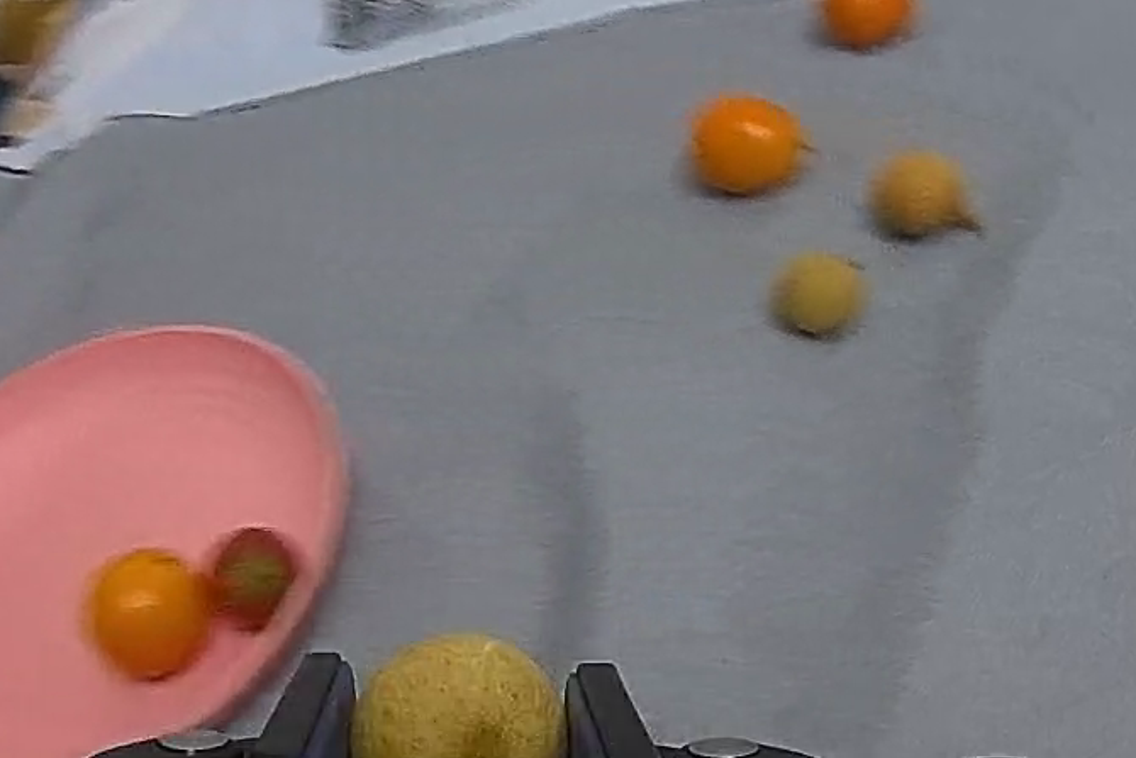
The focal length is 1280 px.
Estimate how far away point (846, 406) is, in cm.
36.9
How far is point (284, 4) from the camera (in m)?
0.67
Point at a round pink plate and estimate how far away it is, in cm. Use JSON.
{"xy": [150, 440], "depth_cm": 45.3}
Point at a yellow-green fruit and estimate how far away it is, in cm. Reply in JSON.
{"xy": [460, 738], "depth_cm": 12.9}
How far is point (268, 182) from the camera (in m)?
0.56
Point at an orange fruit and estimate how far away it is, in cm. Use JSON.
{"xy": [150, 607], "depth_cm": 36.8}
